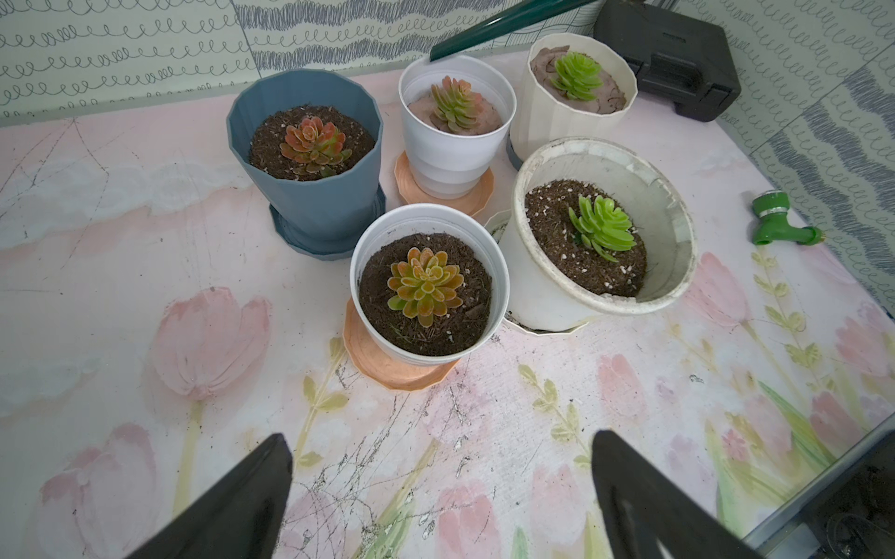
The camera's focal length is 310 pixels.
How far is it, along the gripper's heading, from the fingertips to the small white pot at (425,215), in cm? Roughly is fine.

22

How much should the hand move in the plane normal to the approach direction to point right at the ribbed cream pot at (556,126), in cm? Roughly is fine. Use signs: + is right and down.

(14, -7)

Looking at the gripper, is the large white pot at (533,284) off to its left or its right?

right

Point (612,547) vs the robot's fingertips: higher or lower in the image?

Lower

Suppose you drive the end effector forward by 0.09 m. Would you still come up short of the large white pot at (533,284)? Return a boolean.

True

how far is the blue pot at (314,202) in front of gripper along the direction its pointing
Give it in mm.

220

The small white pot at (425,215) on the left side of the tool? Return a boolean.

True

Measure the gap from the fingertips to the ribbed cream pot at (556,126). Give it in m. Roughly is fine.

0.37

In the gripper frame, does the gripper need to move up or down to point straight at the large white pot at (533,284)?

down

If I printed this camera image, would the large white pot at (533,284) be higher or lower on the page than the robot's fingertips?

Higher

